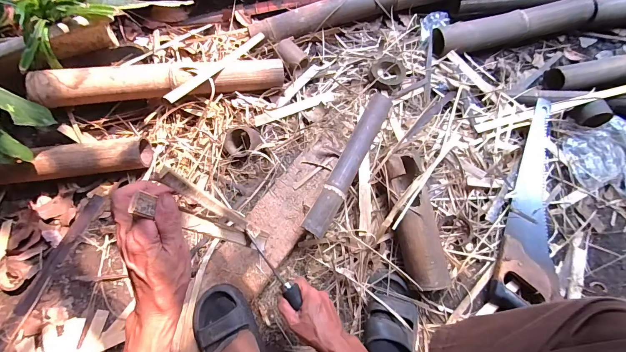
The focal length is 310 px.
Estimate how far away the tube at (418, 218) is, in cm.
64.8
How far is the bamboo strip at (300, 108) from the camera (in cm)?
79.7
